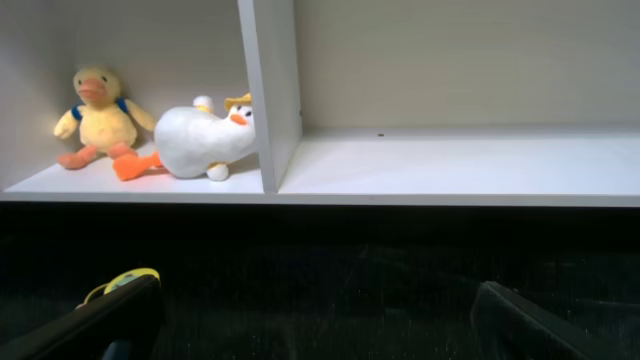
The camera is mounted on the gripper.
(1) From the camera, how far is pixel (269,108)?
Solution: 30.2 centimetres
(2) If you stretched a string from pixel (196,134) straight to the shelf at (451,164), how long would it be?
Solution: 27.1 centimetres
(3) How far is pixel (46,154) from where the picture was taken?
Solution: 40.2 centimetres
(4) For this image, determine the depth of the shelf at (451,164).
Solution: 35.5 centimetres
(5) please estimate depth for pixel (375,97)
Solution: 43.8 centimetres
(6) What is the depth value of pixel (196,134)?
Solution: 33.2 centimetres
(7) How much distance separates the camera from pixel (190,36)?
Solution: 40.9 centimetres
